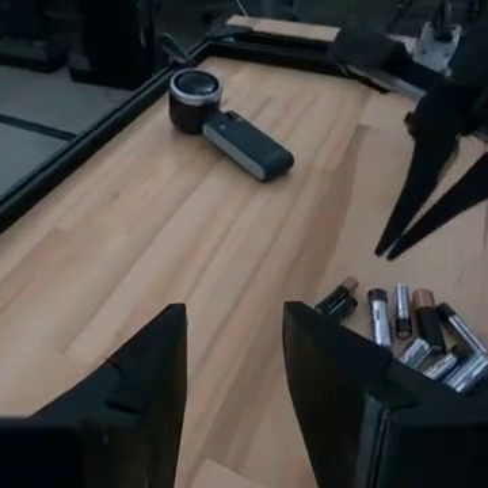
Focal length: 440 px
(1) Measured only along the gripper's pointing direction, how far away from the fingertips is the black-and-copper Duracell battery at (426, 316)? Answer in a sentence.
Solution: I'd say 17.4 cm.
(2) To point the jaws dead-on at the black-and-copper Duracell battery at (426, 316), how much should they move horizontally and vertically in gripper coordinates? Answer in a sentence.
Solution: It's 15.6 cm to the right and 9.3 cm down in the gripper's frame.
